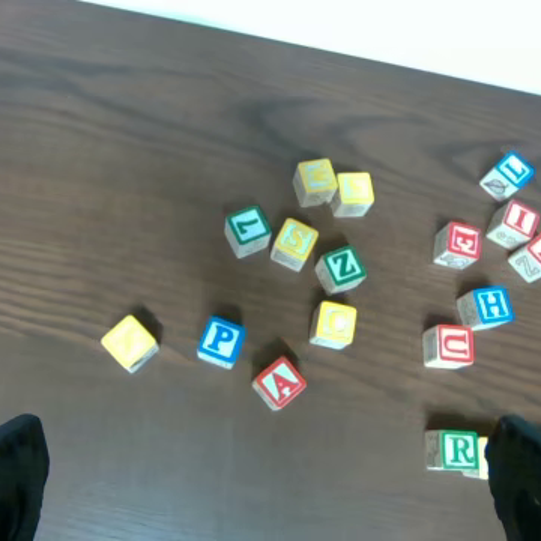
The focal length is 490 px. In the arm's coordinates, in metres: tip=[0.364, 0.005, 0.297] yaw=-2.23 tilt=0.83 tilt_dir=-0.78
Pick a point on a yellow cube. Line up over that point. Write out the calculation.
Yellow cube: at (131, 344)
Going straight down, the gripper lands at: (210, 452)
Error right in the image ≈ -0.065 m
Error up in the image ≈ 0.075 m
Image right, in the arm's axes = (cos(yaw), sin(yaw)) = (cos(-2.23), sin(-2.23)) = (-0.612, -0.790)
Image up, in the arm's axes = (-sin(yaw), cos(yaw)) = (0.790, -0.612)
Move = error right · image right + error up · image up = -0.065 · (-0.612, -0.790) + 0.075 · (0.790, -0.612) = (0.099, 0.005) m
New position = tip + move = (0.364, 0.005) + (0.099, 0.005) = (0.463, 0.010) m
Length of the move = √(0.099² + 0.005²) = 0.099 m
Lined up before the move (within 0.02 m)? 0.099 ≥ 0.02, so no
